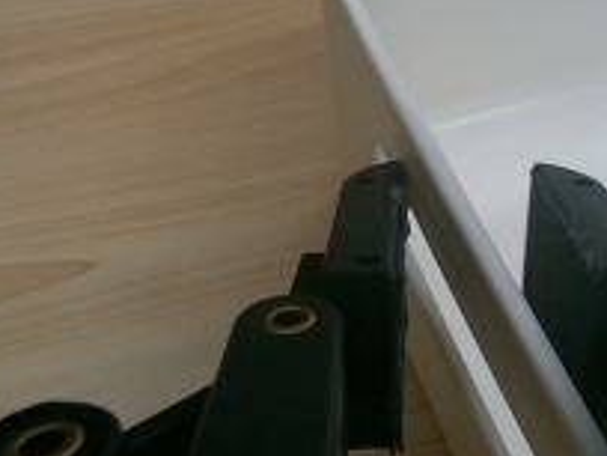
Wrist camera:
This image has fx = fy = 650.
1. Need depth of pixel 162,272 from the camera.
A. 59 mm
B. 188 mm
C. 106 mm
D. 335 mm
B
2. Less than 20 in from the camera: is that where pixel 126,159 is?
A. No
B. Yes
B
